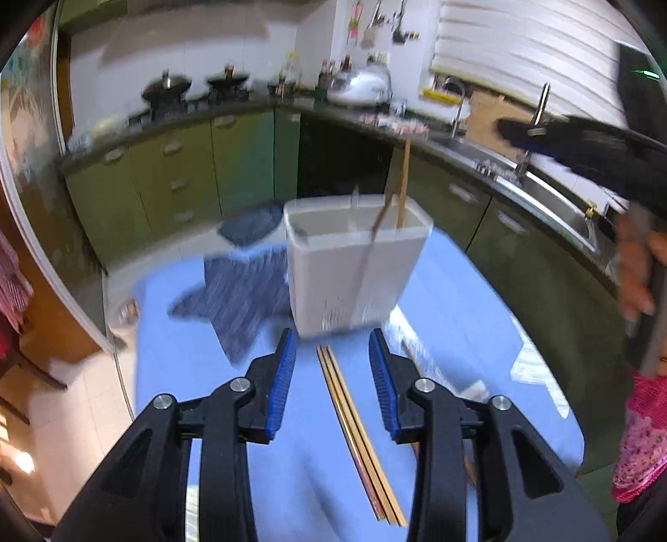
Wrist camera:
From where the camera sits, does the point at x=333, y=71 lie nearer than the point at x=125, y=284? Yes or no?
no
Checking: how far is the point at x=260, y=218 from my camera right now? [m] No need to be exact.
1.73 m
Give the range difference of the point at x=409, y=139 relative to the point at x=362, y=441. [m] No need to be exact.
0.58 m
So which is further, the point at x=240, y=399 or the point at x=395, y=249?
the point at x=395, y=249
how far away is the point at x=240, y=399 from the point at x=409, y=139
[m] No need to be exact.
0.95 m
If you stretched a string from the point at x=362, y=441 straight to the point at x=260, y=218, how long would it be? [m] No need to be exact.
1.68 m
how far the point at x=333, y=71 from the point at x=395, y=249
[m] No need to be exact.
1.77 m
